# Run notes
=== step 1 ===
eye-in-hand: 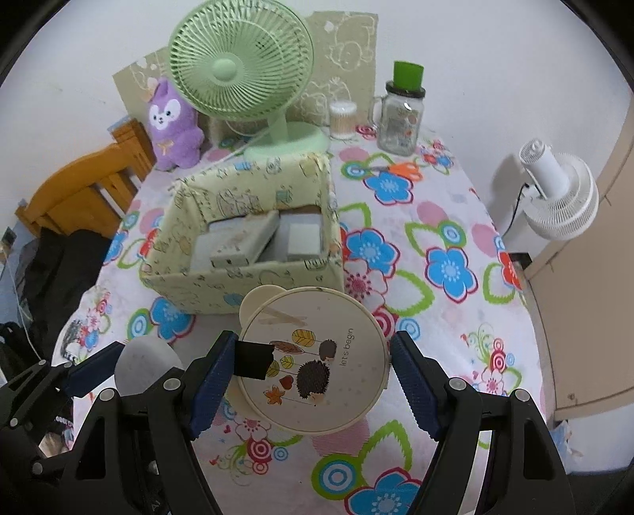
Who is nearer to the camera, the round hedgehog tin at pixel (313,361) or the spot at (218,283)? the round hedgehog tin at pixel (313,361)
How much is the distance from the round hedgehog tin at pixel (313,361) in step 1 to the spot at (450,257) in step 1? 27.4 centimeters
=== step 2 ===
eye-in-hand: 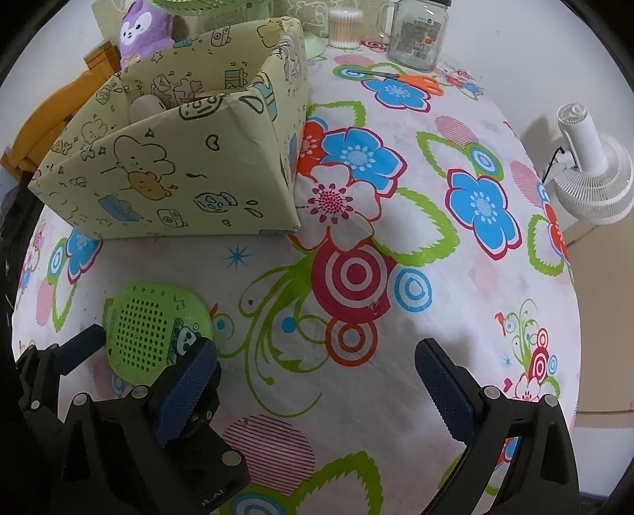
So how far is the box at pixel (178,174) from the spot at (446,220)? 16.9 centimeters
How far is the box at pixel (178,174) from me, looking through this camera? 8.8 centimeters
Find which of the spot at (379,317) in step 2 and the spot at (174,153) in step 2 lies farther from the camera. the spot at (379,317) in step 2
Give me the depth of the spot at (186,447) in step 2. 6.5 centimeters
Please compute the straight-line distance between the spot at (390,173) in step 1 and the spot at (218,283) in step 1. 34.3 centimeters
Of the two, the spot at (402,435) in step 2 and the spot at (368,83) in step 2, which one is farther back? the spot at (368,83) in step 2
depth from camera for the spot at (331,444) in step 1 20.1 centimeters
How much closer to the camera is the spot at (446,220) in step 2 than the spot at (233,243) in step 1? 9.2 centimeters
